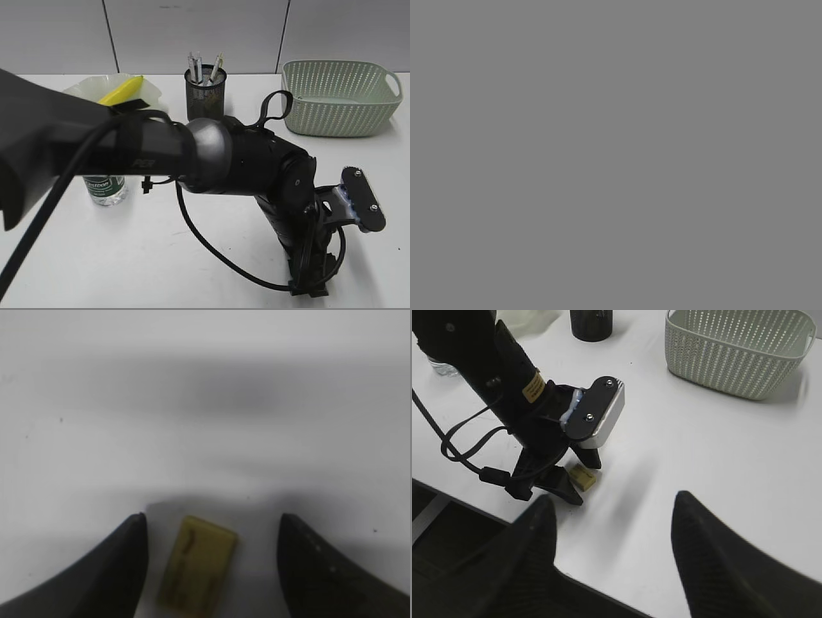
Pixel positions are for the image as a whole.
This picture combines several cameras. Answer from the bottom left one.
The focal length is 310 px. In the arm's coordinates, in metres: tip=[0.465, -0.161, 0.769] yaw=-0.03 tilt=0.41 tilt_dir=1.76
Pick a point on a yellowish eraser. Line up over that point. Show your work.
Yellowish eraser: at (197, 571)
Spot straight below the gripper: (211, 535)
Offset right in the picture: about -0.005 m
Offset up in the picture: about -0.013 m
Picture right, in the arm's axes = (cos(yaw), sin(yaw)) = (cos(-0.03), sin(-0.03)) = (1.000, -0.030)
Picture up, in the arm's axes = (-sin(yaw), cos(yaw)) = (0.030, 1.000)
Move = offset right * picture right + offset up * picture up = -0.005 * (1.000, -0.030) + (-0.013) * (0.030, 1.000) = (-0.005, -0.013) m
Goal = tip + move = (0.465, -0.161) + (-0.005, -0.013) = (0.460, -0.174) m
Distance to move = sqrt((-0.005)^2 + (-0.013)^2) = 0.014 m
Lined up already (within 0.02 m)? 0.014 < 0.02, so yes
